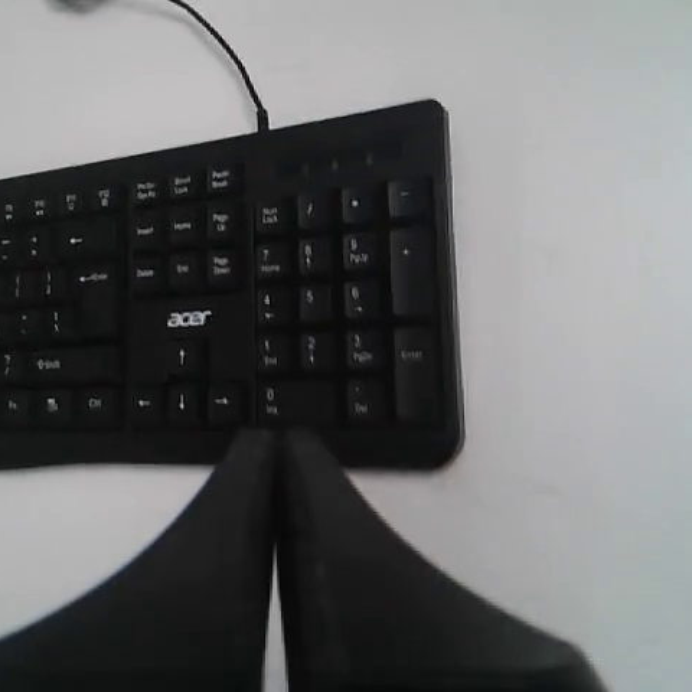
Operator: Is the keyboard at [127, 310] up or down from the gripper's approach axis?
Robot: down
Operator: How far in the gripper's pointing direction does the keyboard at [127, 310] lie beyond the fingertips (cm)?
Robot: 20.9 centimeters
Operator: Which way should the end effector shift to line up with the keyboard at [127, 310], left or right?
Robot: left
